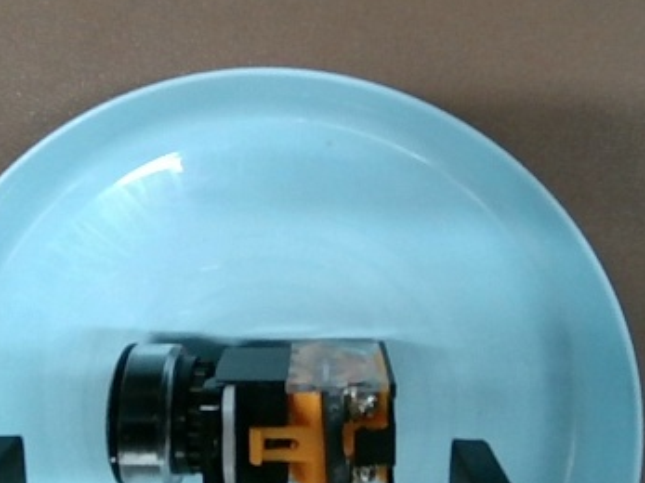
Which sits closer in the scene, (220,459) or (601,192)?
(220,459)

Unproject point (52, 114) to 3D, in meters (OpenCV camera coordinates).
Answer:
(-0.072, -0.034, 0.188)

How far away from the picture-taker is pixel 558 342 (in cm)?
18.8

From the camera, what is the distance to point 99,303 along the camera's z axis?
0.190 metres

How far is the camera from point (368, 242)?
187mm

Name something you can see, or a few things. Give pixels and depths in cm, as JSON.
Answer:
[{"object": "light blue plate", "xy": [277, 160], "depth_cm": 18.3}, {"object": "orange switch", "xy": [261, 424], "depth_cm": 16.5}]

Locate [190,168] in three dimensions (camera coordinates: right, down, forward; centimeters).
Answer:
(-3.4, -1.9, 18.3)

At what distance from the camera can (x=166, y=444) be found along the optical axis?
0.168m

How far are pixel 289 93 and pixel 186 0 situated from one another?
1.57 inches

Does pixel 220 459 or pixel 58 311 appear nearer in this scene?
pixel 220 459

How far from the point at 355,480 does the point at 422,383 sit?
0.036 m

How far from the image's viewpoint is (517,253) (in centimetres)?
18.4

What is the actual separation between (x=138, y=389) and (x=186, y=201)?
0.048 m

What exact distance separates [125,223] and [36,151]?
0.029 m

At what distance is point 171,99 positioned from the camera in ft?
0.568

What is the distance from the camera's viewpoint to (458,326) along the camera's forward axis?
0.190 meters

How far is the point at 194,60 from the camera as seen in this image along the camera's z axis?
18.7cm

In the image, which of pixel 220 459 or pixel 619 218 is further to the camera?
pixel 619 218
